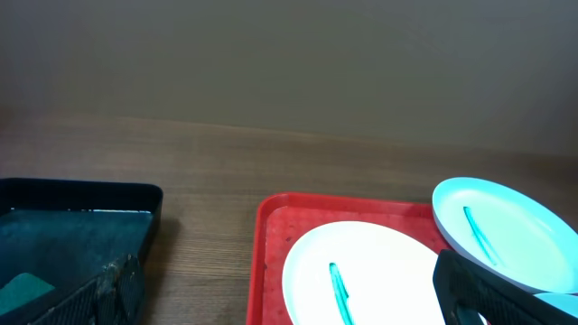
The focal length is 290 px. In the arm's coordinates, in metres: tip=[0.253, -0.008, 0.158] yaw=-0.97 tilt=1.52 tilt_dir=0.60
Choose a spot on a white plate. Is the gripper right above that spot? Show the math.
White plate: at (379, 272)
Going straight down, the gripper lands: below the picture
Gap right in the picture ≈ 0.120 m
Gap up in the picture ≈ 0.150 m
Picture right, in the arm's axes = (cos(yaw), sin(yaw)) = (cos(-0.97), sin(-0.97)) = (0.565, -0.825)
Picture up, in the arm's axes = (-sin(yaw), cos(yaw)) = (0.825, 0.565)
Move = gap right * picture right + gap up * picture up = 0.120 * (0.565, -0.825) + 0.150 * (0.825, 0.565) = (0.192, -0.014) m
New position = tip + move = (0.253, -0.008) + (0.192, -0.014) = (0.445, -0.022) m
Length of the move = sqrt(0.192^2 + (-0.014)^2) = 0.193 m
Lined up (within 0.02 m)? 0.193 >= 0.02, so no
